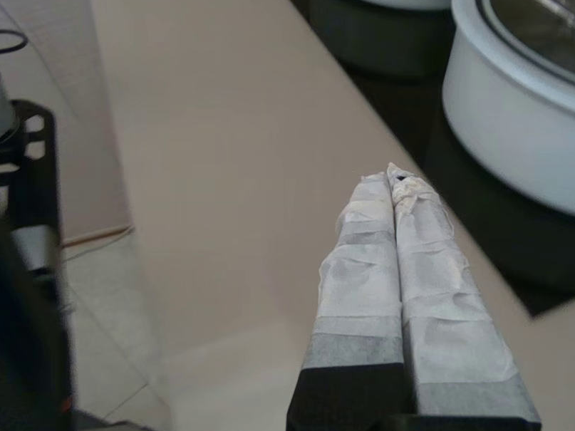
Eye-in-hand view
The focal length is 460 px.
Prompt: What distance is there between the spot at pixel (281, 236) and the pot seen at (573, 144)?
Response: ~10.1in.

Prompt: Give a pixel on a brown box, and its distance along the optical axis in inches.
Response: I can't tell, because I don't see any brown box.

Prompt: Tell me the distance between the spot at pixel (467, 244) and the spot at pixel (161, 179).
Response: ~11.4in.

Prompt: Based on this photo, what's the distance between the spot at pixel (305, 16) and the spot at pixel (236, 53)?
Response: ~5.2in.

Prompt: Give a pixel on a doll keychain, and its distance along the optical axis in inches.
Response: This image doesn't seem to have a doll keychain in it.

